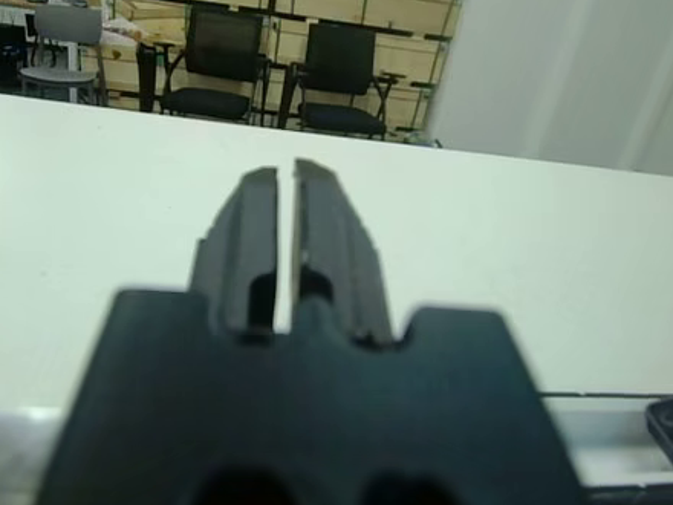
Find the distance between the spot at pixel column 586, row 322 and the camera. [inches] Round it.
Roughly 13 inches.
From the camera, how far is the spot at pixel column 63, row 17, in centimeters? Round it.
Roughly 216 centimeters.
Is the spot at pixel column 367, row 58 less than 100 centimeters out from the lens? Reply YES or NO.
NO.
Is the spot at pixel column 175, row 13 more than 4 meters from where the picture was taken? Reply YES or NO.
NO.
